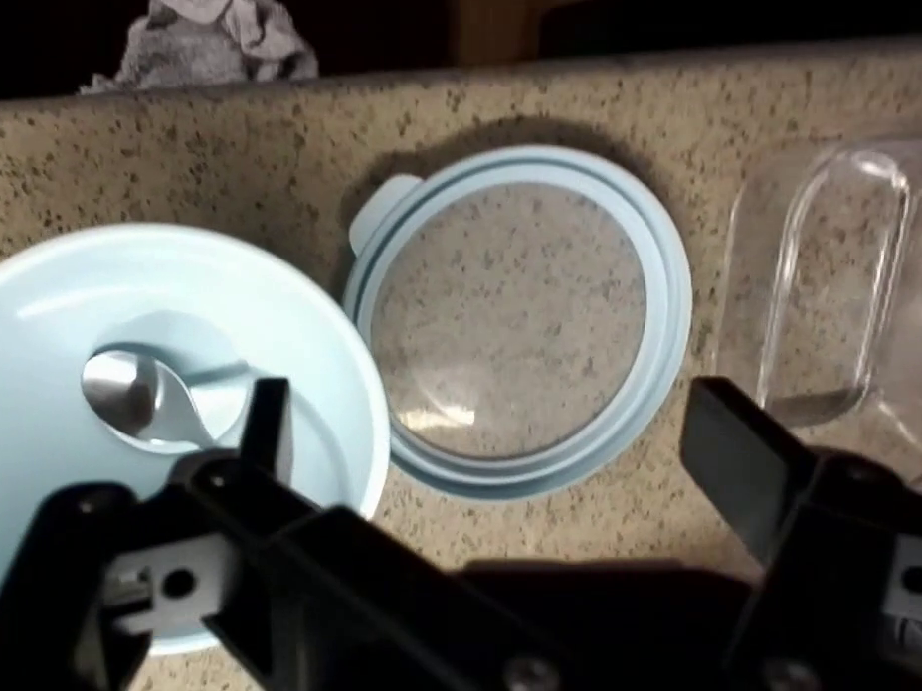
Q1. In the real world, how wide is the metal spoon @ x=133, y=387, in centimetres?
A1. 3.8

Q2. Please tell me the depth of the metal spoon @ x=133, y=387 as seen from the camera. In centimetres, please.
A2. 33.6

